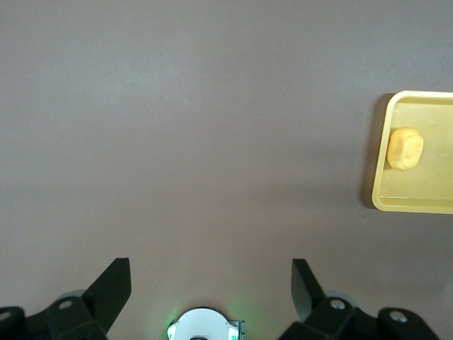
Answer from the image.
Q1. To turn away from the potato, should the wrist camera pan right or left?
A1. left

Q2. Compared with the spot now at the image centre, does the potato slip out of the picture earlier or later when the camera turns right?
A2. later

